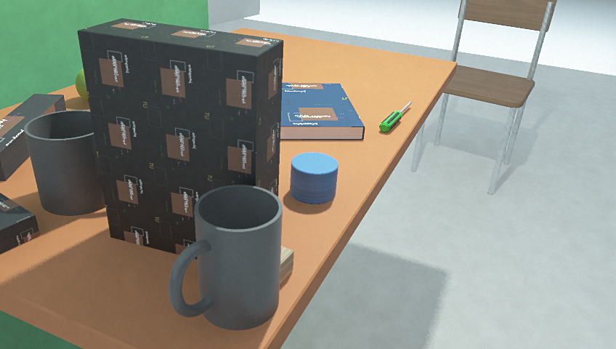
i need the depth for pixel 348,130
In cm, please. Answer in a sentence.
Along the camera's viewing axis, pixel 348,130 is 76.3 cm out.
Estimate the distance from the camera to the box near 179,121. In cm, please. Answer in a sentence.
The estimated depth of the box near 179,121 from the camera is 42.3 cm.
what is distance of the cylinder near 313,177 to the camera
In cm, please. Answer in a sentence.
The cylinder near 313,177 appears at a camera distance of 57.7 cm.
What distance separates the cylinder near 313,177 from the book near 318,113 (cm)? Answer in a sentence.
The estimated distance from the book near 318,113 to the cylinder near 313,177 is 24.6 cm.
Depth estimate for pixel 224,255, please. In cm, please. Answer in a sentence.
Seen from the camera, pixel 224,255 lies at a depth of 37.7 cm.
Give the 3D distance separating the screwdriver near 392,119 and the box near 179,121. In cm, please. Answer in a sentence.
The distance separating the screwdriver near 392,119 and the box near 179,121 is roughly 46.1 cm.
Compare the depth of the screwdriver near 392,119 and pixel 216,165. Which is farther? Answer in a sentence.
When the screwdriver near 392,119 and pixel 216,165 are compared by camera distance, the farther is the screwdriver near 392,119.
